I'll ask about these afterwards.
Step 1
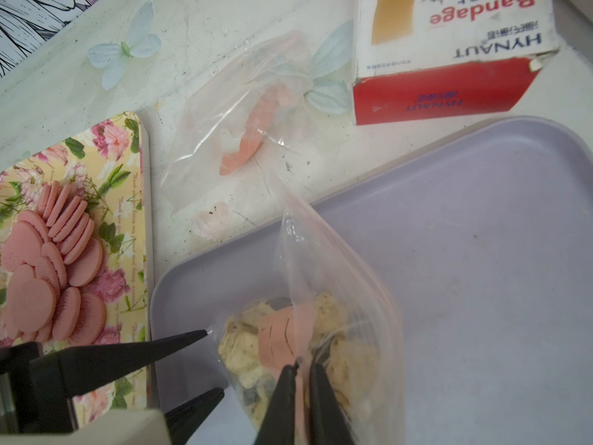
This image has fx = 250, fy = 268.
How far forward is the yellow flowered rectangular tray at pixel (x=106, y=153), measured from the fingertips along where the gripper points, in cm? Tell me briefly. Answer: 21 centimetres along the approach axis.
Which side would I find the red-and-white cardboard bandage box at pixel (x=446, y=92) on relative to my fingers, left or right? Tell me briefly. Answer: Right for the red-and-white cardboard bandage box at pixel (x=446, y=92).
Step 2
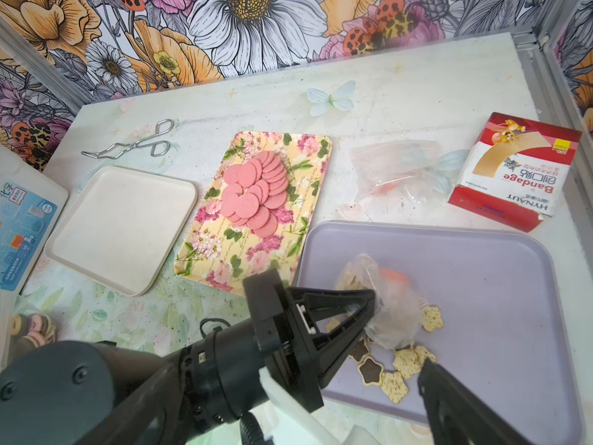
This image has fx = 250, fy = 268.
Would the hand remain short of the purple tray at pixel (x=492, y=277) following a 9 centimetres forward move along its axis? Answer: yes
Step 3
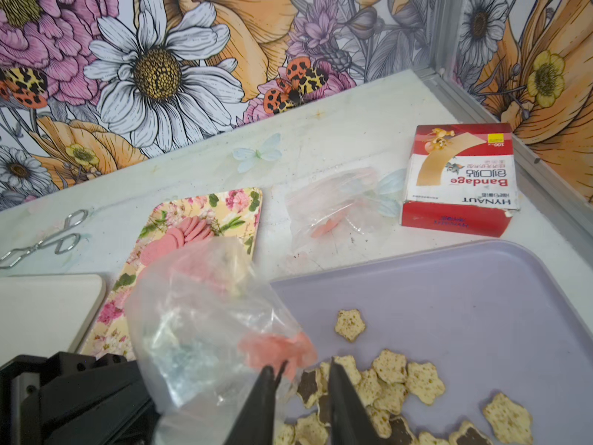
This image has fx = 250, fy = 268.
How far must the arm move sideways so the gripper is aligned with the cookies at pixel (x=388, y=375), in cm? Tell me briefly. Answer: About 7 centimetres to the right.
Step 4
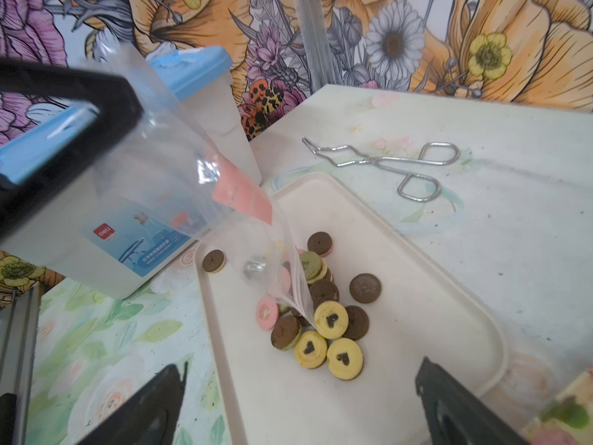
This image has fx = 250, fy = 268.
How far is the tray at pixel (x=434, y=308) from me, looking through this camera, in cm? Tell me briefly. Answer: Looks like 22 centimetres.
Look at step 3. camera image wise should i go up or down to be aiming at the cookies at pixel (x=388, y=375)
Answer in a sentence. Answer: Shift down.
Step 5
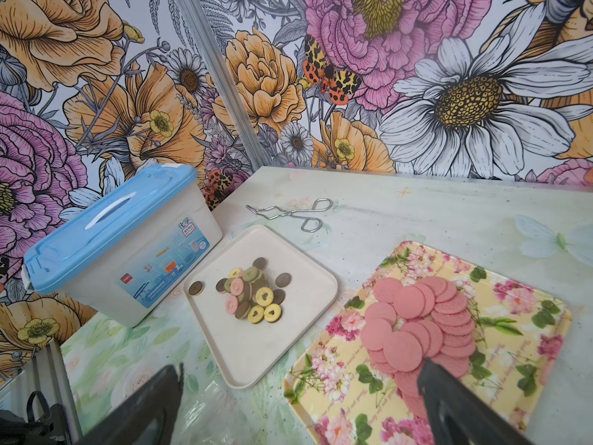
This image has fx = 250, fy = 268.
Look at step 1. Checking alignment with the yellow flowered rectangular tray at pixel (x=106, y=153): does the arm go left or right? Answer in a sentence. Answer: I'm going with left.
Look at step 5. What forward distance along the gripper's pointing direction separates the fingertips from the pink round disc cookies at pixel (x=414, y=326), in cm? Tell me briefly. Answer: Around 17 centimetres forward.
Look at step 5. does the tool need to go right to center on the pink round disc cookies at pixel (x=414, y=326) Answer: yes
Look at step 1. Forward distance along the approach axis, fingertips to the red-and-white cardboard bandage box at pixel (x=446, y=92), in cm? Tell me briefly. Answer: About 12 centimetres, forward only.
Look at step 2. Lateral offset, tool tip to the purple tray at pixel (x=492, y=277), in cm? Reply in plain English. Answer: 24 centimetres to the right to line up with the purple tray at pixel (x=492, y=277).
